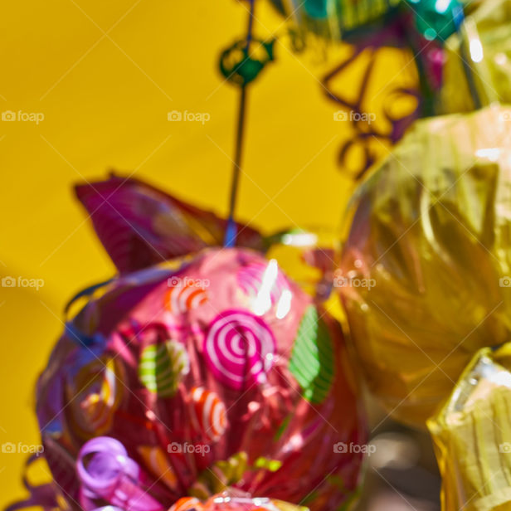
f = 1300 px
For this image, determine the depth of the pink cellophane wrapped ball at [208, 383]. about 50.8 centimeters
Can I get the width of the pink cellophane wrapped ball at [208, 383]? about 12.7 centimeters
